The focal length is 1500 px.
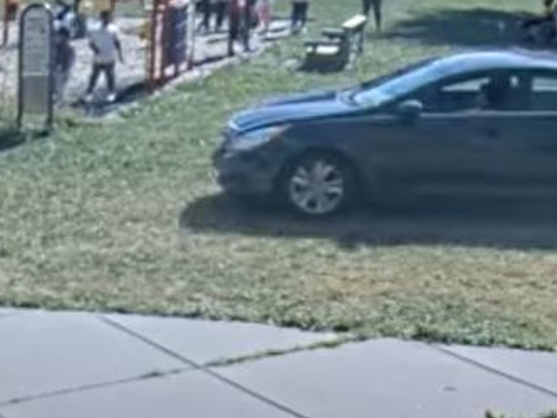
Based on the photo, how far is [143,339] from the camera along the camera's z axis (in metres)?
9.46

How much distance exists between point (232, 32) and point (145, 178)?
10.4m

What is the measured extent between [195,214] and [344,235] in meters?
1.48

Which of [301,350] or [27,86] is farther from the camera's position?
[27,86]

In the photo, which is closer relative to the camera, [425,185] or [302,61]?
[425,185]

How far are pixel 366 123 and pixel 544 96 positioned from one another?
5.27ft

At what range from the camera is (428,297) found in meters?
10.6

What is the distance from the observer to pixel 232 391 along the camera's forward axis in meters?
8.46

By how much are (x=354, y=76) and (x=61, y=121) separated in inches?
214

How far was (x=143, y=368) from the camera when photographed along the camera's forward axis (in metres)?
8.87

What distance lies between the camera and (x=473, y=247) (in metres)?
12.3

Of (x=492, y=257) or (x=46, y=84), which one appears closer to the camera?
(x=492, y=257)

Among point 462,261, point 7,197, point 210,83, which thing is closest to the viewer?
point 462,261

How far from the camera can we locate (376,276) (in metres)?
11.1

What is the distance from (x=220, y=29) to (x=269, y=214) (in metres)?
15.8

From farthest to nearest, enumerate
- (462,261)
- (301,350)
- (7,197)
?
(7,197), (462,261), (301,350)

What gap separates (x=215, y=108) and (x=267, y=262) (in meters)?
8.04

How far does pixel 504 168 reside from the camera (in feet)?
43.2

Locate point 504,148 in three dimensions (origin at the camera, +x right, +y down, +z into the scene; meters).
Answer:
(1.96, -0.53, 13.15)

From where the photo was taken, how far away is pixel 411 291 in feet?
35.3

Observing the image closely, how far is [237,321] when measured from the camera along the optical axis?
9904 millimetres

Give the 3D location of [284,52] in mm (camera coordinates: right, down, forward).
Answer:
(96, -2586, 24828)

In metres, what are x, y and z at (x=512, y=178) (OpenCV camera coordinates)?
(2.04, -0.26, 13.21)
